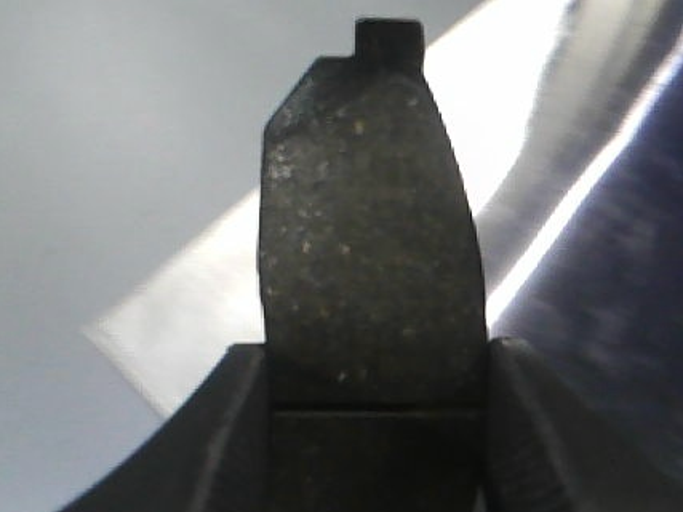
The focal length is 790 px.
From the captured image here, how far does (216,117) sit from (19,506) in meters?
0.712

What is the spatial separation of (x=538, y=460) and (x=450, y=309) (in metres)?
0.032

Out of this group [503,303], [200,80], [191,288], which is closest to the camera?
[503,303]

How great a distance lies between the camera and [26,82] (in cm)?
151.6

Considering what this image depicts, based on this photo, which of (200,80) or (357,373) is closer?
(357,373)

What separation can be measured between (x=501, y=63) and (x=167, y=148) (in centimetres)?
111.0

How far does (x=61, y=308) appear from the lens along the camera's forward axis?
1255 millimetres

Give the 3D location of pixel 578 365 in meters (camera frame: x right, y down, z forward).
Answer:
(0.088, 0.041, 0.294)

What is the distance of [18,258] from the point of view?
1308 mm

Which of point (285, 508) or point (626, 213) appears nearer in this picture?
point (285, 508)

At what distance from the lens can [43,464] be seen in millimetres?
1094

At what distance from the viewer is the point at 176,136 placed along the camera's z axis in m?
1.429

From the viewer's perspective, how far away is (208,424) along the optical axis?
95mm

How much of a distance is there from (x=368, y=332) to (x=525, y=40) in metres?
0.305

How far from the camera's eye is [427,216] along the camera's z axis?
0.119 m

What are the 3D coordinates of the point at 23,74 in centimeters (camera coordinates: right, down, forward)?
(-60.6, -34.8, 152.6)

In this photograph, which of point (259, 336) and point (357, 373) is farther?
point (259, 336)

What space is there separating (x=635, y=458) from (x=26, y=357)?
4.049ft

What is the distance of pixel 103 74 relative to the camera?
1.520 metres

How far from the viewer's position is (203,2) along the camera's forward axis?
5.305ft

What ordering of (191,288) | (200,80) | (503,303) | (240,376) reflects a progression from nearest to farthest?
(240,376)
(503,303)
(191,288)
(200,80)

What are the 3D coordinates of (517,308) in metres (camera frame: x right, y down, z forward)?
(0.069, 0.020, 0.309)

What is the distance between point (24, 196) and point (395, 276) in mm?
1372
